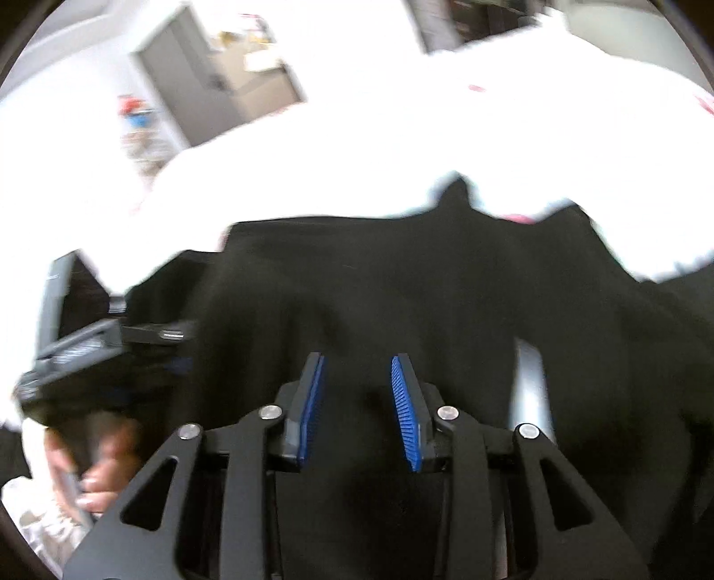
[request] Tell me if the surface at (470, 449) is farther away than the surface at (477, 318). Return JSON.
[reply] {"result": false}
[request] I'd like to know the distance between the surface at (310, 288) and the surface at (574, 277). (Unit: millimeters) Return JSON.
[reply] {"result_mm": 181}
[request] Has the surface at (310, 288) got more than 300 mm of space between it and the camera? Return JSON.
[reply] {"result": false}
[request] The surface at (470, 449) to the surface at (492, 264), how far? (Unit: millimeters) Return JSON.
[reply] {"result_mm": 131}
